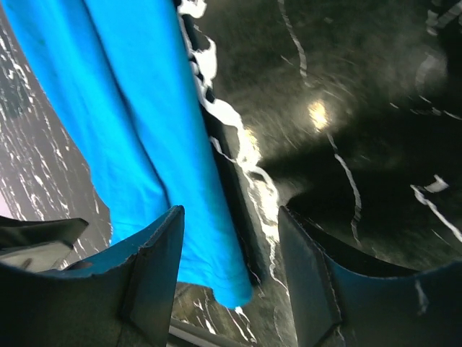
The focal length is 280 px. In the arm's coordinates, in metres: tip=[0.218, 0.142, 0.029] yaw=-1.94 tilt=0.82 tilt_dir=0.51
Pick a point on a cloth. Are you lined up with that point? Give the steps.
Cloth: at (108, 59)
Spot straight below the gripper: (252, 200)
Gap right in the picture ≈ -0.111 m
Gap up in the picture ≈ 0.077 m
Picture right, in the arm's axes = (cos(yaw), sin(yaw)) = (cos(-1.94), sin(-1.94)) = (-0.361, -0.933)
Picture up, in the arm's axes = (-sin(yaw), cos(yaw)) = (0.933, -0.361)
Move = gap right * picture right + gap up * picture up = -0.111 * (-0.361, -0.933) + 0.077 * (0.933, -0.361) = (0.112, 0.076) m
Target = tip + move = (0.218, 0.142) + (0.112, 0.076) = (0.330, 0.218) m
Length of the move = sqrt(0.112^2 + 0.076^2) = 0.135 m
Lined up (within 0.02 m)? 0.135 >= 0.02, so no
